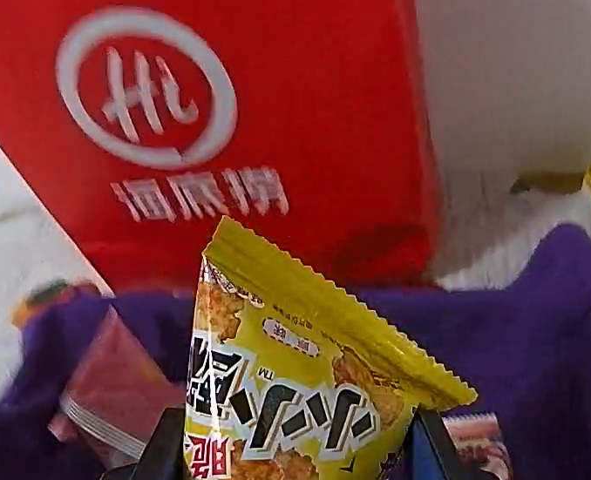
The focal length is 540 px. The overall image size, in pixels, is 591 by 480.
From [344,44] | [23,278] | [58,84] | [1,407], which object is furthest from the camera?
[23,278]

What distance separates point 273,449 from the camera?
0.093m

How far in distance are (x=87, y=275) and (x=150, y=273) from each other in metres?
0.091

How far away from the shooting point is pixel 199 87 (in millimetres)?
219

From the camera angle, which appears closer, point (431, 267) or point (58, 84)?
point (58, 84)

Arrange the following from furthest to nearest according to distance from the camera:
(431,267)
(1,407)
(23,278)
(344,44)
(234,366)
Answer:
(23,278) > (431,267) > (1,407) > (344,44) > (234,366)

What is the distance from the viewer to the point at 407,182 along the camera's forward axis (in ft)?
0.809

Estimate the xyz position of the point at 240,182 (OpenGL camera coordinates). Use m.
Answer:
(-0.027, 0.028, -0.258)

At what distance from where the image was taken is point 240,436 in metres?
0.092

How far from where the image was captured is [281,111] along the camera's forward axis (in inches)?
8.80

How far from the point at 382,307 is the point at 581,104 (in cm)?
20.1

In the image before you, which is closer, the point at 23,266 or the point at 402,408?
the point at 402,408

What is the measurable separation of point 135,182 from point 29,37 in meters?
0.095

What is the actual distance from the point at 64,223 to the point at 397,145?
0.211m

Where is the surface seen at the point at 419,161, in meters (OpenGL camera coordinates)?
(0.057, 0.036, -0.240)

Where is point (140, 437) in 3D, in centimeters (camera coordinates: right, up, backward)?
(-7.3, -9.2, -23.3)

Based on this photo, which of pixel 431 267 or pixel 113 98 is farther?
pixel 431 267

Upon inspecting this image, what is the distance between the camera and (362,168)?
242 millimetres

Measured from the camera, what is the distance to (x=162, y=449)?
0.096 m

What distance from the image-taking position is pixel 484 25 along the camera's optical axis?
29.5 centimetres

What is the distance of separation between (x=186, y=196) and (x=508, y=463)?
0.663ft

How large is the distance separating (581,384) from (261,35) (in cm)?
20.5

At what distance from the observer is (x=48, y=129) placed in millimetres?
251
